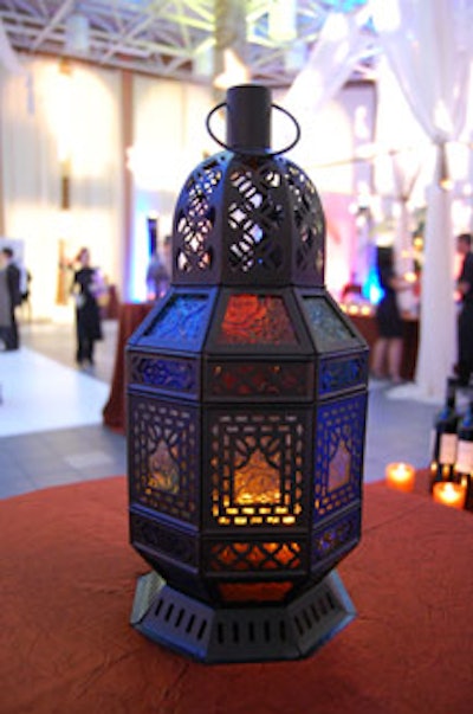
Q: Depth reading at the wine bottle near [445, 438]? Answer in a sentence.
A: From the lens, the wine bottle near [445, 438] is about 2.34 metres away.
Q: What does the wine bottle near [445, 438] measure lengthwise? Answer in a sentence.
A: In real life, the wine bottle near [445, 438] is about 0.28 metres long.
